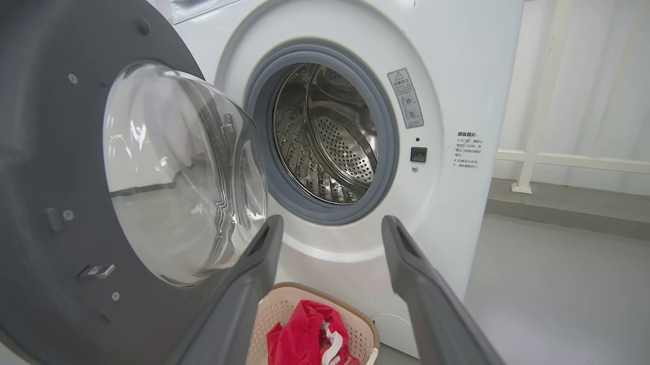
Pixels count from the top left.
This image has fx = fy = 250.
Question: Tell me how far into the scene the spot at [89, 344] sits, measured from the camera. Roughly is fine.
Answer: 16 centimeters

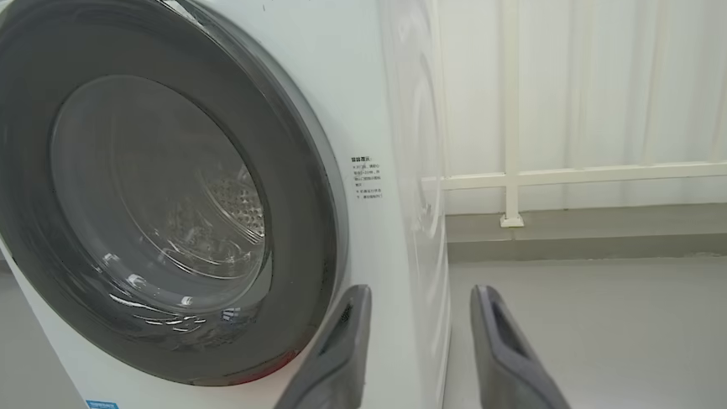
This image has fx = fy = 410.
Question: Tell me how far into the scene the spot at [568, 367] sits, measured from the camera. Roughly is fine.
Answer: 75 centimeters

